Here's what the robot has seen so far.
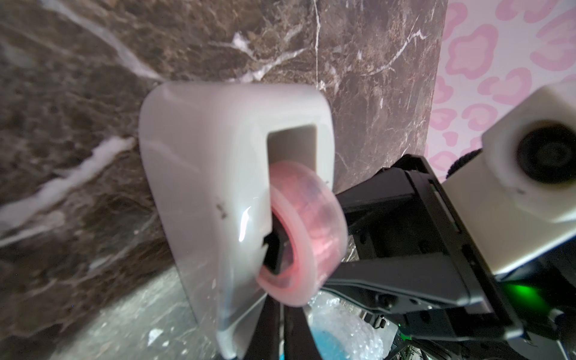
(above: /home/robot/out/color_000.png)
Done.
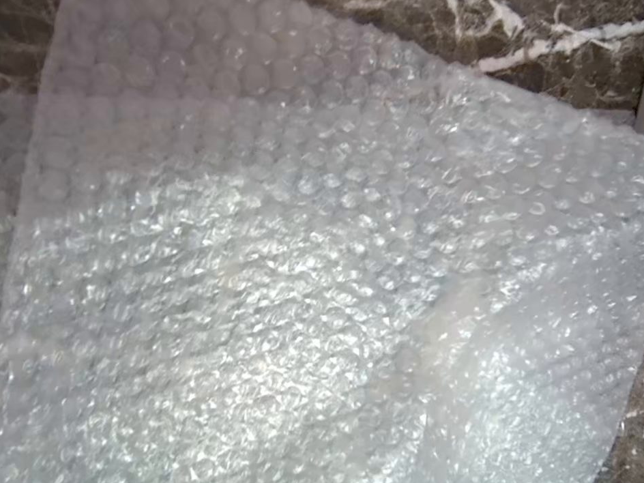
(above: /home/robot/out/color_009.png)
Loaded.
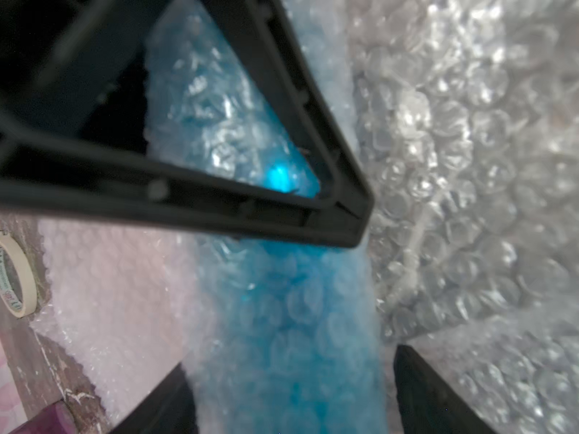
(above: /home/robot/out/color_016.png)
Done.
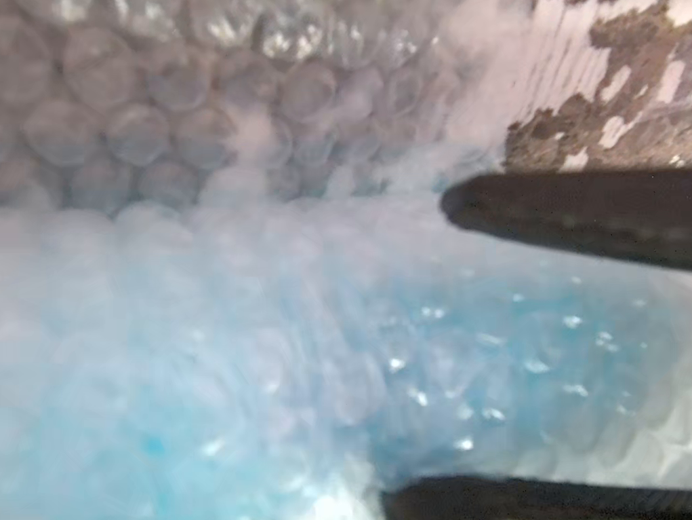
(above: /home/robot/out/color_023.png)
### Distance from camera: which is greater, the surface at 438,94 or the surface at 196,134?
the surface at 438,94

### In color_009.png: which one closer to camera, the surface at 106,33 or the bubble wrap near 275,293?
the surface at 106,33

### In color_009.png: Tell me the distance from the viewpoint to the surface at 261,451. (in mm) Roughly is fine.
about 200 mm

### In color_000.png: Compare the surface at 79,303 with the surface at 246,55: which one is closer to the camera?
the surface at 79,303

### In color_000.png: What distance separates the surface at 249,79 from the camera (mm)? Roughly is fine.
about 101 mm

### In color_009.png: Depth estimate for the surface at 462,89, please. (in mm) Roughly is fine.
about 204 mm

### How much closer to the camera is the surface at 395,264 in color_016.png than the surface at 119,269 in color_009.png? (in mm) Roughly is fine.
70 mm

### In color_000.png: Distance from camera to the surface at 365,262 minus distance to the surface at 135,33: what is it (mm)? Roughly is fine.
about 33 mm

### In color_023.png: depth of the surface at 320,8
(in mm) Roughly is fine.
about 80 mm

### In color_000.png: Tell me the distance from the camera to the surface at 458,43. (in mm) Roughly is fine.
about 419 mm

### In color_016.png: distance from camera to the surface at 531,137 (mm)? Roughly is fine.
about 75 mm

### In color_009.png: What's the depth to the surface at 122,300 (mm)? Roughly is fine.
about 173 mm

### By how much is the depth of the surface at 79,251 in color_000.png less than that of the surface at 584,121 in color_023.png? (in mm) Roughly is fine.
69 mm

